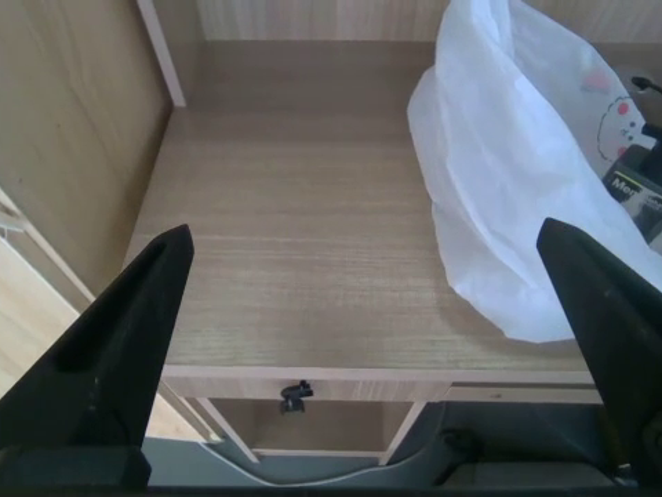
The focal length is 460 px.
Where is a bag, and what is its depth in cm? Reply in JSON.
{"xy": [524, 118], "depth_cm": 34.2}
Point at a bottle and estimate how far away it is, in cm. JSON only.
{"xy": [650, 180], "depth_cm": 35.4}
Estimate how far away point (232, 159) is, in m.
0.502
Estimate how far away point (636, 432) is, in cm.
8.9
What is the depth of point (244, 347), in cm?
38.1
